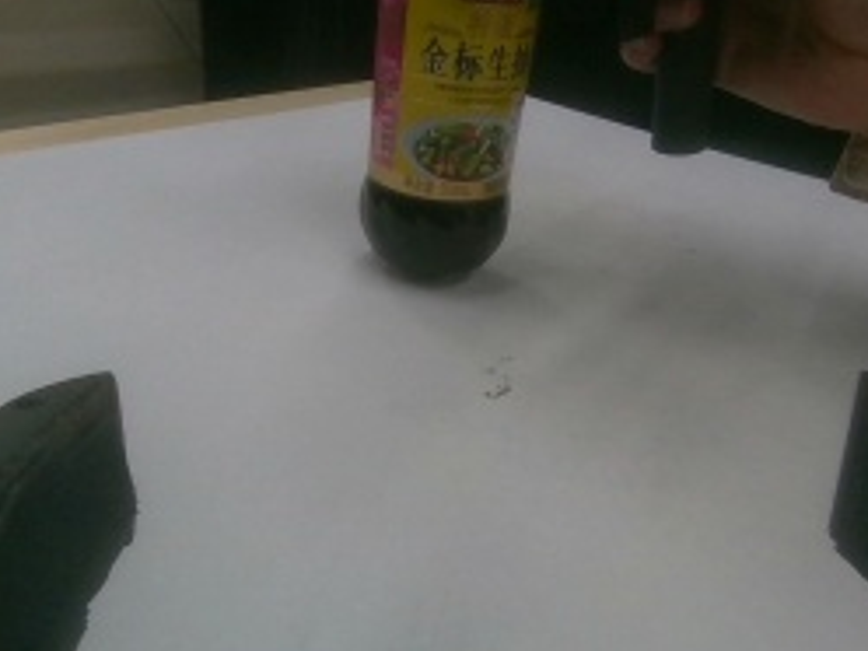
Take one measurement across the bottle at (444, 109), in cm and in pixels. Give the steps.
Real span: about 5.4 cm
Edges: (376, 101), (515, 118)
Span in pixels = sqrt((515 - 376)^2 + (118 - 101)^2) = 140 px
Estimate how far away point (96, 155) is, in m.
0.418
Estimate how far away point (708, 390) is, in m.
0.286
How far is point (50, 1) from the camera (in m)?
1.501
